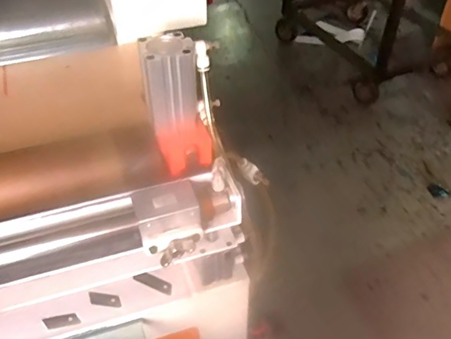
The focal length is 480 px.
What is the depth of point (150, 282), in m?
0.67
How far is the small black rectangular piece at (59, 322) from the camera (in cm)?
63.5
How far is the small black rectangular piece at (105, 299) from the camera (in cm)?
65.9
